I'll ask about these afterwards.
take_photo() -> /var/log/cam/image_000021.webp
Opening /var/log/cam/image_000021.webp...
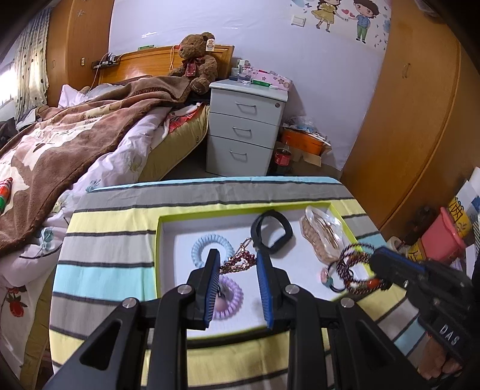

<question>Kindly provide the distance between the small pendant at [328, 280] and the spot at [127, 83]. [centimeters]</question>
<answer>181.1 cm</answer>
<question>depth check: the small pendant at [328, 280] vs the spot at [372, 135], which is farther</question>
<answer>The spot at [372, 135]</answer>
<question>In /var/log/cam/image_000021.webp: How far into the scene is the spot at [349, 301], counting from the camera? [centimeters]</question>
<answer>6.2 cm</answer>
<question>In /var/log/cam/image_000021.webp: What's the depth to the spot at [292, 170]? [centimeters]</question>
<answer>120.9 cm</answer>
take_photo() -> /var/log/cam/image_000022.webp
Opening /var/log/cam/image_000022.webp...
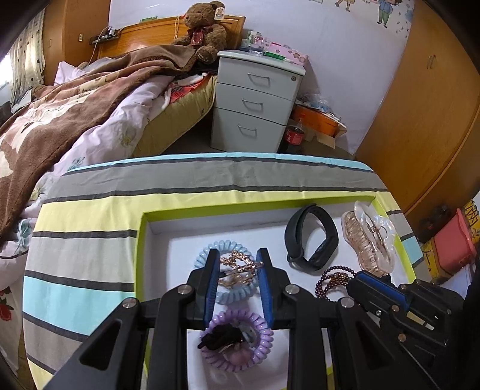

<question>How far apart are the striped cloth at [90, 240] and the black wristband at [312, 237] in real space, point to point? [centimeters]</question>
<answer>22.9 cm</answer>
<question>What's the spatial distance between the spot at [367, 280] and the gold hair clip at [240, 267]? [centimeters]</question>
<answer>10.4 cm</answer>
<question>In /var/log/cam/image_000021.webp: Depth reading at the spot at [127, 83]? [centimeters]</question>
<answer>110.9 cm</answer>
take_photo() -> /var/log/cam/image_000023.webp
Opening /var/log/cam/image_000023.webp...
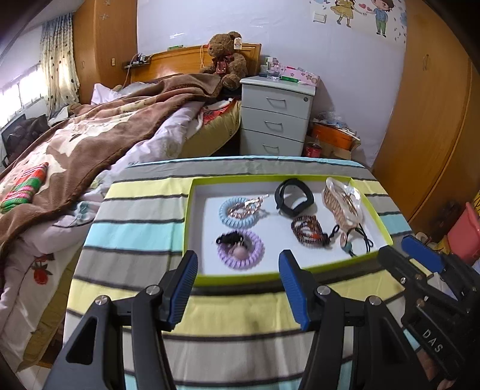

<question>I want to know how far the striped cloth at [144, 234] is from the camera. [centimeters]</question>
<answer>23.1 cm</answer>
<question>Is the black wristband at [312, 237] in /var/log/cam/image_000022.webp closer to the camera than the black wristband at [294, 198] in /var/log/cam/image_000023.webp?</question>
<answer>Yep</answer>
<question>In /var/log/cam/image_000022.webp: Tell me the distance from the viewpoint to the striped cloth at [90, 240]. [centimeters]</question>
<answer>13.8 cm</answer>
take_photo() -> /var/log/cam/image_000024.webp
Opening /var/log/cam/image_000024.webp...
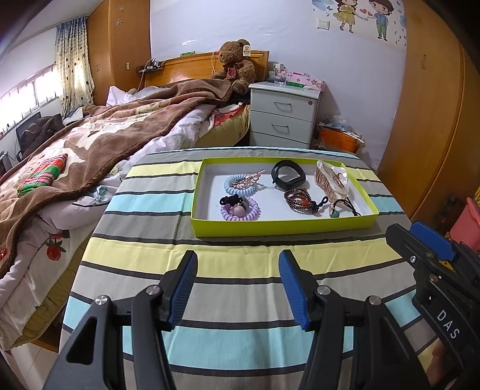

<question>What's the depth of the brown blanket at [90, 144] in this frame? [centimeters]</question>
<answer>60.4 cm</answer>
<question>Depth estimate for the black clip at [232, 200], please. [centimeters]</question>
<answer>25.5 cm</answer>
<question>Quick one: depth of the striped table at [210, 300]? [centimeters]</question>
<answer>17.6 cm</answer>
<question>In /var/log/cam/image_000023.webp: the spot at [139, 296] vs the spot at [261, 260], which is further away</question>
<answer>The spot at [261, 260]</answer>
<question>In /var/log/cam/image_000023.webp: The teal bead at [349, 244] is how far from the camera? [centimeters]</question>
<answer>21.4 cm</answer>
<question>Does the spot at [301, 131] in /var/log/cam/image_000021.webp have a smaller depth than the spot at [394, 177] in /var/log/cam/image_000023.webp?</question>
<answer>Nope</answer>
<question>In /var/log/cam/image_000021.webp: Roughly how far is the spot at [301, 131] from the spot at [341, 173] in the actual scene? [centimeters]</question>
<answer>56.6 cm</answer>
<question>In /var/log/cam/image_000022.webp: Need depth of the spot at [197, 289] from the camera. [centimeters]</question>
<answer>8.1 cm</answer>
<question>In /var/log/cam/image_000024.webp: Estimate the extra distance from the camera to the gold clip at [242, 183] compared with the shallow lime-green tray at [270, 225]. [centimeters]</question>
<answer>8.5 cm</answer>
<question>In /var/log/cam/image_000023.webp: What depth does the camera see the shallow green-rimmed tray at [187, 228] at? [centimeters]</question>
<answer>21.3 cm</answer>
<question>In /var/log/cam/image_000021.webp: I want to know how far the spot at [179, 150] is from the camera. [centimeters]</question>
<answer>80.8 cm</answer>
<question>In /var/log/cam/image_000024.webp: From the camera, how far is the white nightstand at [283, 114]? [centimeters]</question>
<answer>93.5 cm</answer>
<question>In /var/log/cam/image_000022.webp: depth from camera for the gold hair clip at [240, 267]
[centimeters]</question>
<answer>13.8 cm</answer>
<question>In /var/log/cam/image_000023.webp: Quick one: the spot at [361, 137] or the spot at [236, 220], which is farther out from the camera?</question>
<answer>The spot at [361, 137]</answer>
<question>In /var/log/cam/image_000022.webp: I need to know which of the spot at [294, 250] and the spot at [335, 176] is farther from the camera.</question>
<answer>The spot at [335, 176]</answer>
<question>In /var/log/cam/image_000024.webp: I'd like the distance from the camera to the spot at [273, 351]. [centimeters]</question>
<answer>13.5 cm</answer>
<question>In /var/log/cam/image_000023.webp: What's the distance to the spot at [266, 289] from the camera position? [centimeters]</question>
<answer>18.8 cm</answer>
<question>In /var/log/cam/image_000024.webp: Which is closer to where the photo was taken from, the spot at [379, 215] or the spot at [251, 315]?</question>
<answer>The spot at [251, 315]</answer>
